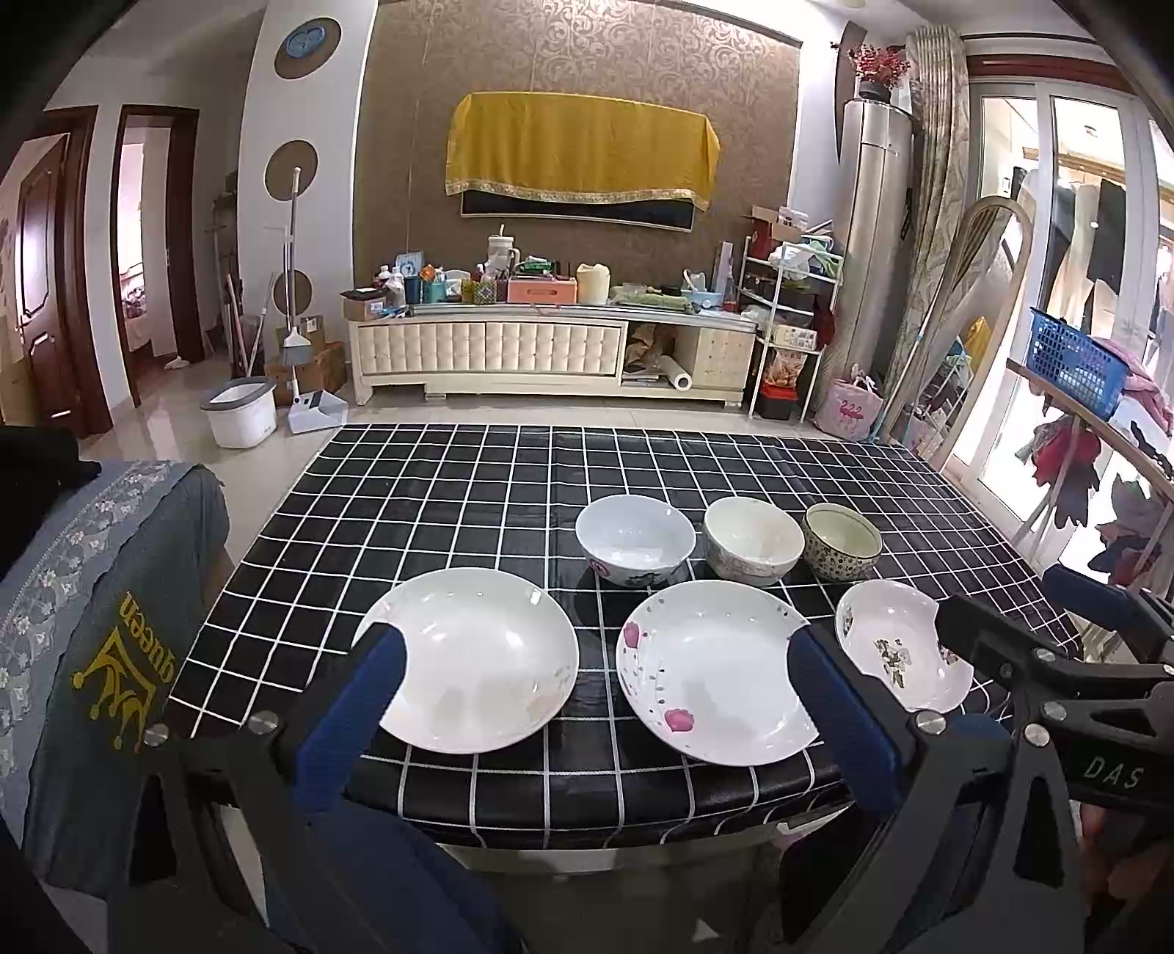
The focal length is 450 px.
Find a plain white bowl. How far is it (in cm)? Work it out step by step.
Pixel: (633, 538)
Opposite edges: (578, 540), (695, 540)
Size in the image = 695 − 578 = 117 px
Actual size ≈ 11.5 cm
Distance = focal length × actual size / size in the image = 450 × 11.5 / 117 = 44.2 cm
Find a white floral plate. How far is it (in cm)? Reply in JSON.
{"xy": [703, 647], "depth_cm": 37.2}
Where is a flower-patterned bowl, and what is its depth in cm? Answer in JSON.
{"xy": [841, 555], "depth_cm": 42.0}
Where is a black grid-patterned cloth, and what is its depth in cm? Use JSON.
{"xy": [397, 501], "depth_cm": 51.9}
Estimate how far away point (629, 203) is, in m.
1.70
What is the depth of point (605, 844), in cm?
26.5
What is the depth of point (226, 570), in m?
0.61
